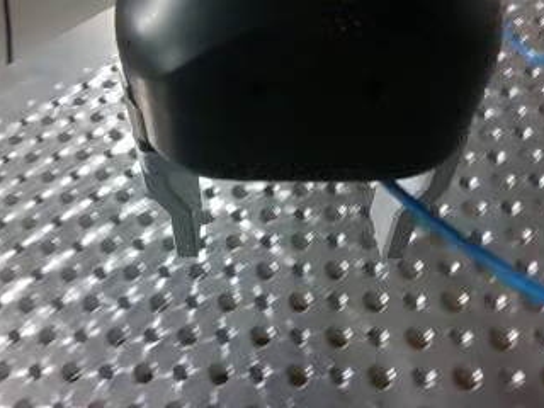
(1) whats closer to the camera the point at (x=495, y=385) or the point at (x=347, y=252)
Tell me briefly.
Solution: The point at (x=495, y=385) is closer to the camera.
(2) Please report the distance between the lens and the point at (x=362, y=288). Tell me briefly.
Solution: It's about 0.203 m away.
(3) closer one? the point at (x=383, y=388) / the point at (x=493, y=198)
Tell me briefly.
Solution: Looks like the point at (x=383, y=388).
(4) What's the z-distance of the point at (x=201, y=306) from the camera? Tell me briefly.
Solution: Roughly 0.205 m.
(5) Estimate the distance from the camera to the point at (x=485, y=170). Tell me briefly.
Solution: That's 0.233 m.
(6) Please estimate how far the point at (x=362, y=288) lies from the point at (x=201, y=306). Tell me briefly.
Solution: Somewhere around 0.064 m.
